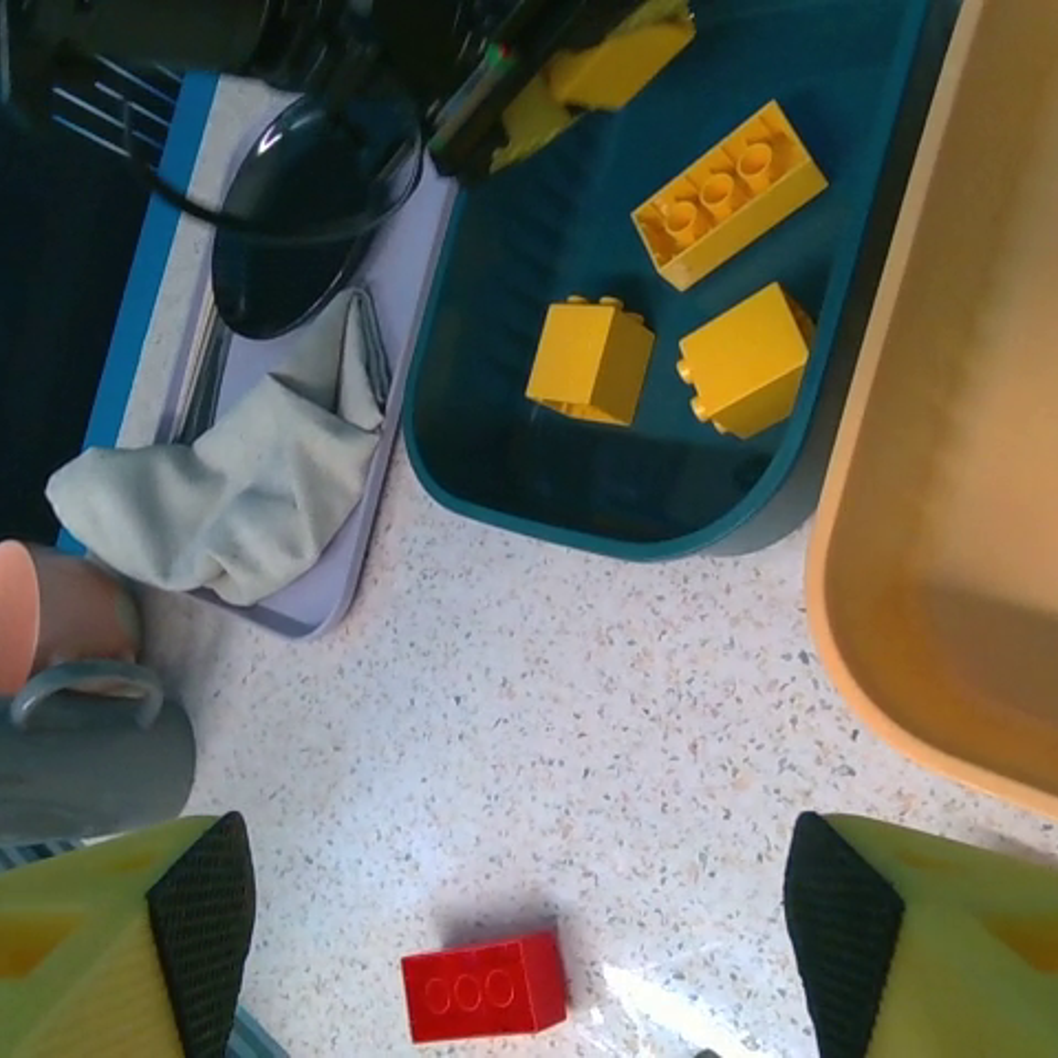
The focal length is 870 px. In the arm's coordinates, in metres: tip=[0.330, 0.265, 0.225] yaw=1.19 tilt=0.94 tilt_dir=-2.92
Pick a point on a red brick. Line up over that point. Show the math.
Red brick: pixel (486, 986)
Spot straight below the gripper: (955, 799)
Offset right in the image ≈ -0.165 m
Offset up in the image ≈ -0.069 m
Image right, in the arm's axes = (cos(yaw), sin(yaw)) = (cos(1.19), sin(1.19)) = (0.372, 0.928)
Image up, in the arm's axes = (-sin(yaw), cos(yaw)) = (-0.928, 0.372)
Move = offset right × image right + offset up × image up = -0.165 × (0.372, 0.928) + (-0.069) × (-0.928, 0.372) = (0.003, -0.179) m
New position = tip + move = (0.330, 0.265) + (0.003, -0.179) = (0.333, 0.086) m
Distance to move = √(0.003² + (-0.179)²) = 0.179 m
Lined up before the move (within 0.02 m)? 0.179 ≥ 0.02, so no
